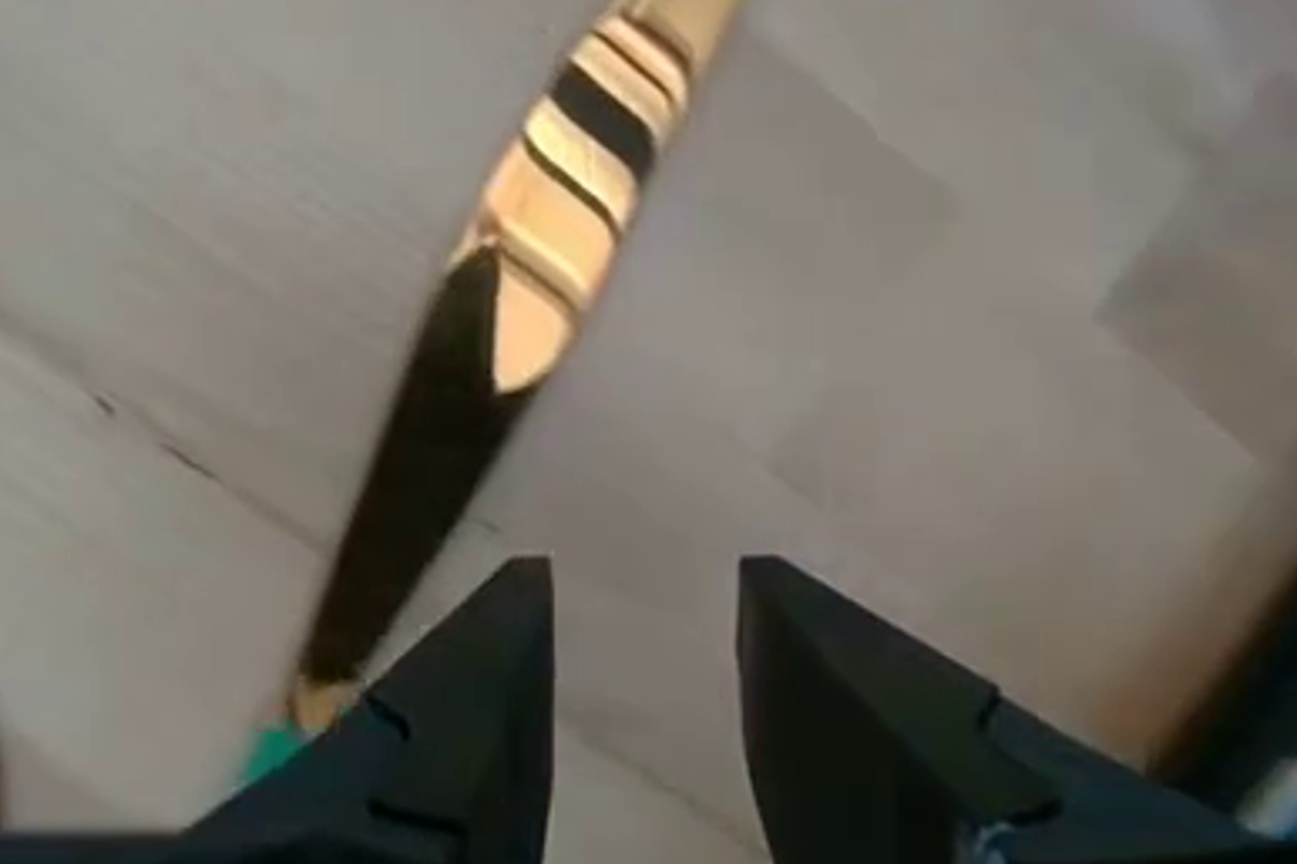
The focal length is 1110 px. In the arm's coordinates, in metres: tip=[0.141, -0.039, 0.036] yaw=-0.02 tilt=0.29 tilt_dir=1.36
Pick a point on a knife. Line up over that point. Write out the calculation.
Knife: pixel (535, 253)
Going straight down, the gripper lands at: (609, 526)
Gap right in the image ≈ -0.011 m
Gap up in the image ≈ 0.039 m
Image right, in the arm's axes = (cos(yaw), sin(yaw)) = (cos(-0.02), sin(-0.02)) = (1.000, -0.020)
Image up, in the arm's axes = (-sin(yaw), cos(yaw)) = (0.020, 1.000)
Move = gap right × image right + gap up × image up = -0.011 × (1.000, -0.020) + 0.039 × (0.020, 1.000) = (-0.010, 0.039) m
New position = tip + move = (0.141, -0.039) + (-0.010, 0.039) = (0.131, 0.000) m
Length of the move = √((-0.010)² + 0.039²) = 0.040 m
Lined up before moving (within 0.02 m)? 0.040 ≥ 0.02, so no
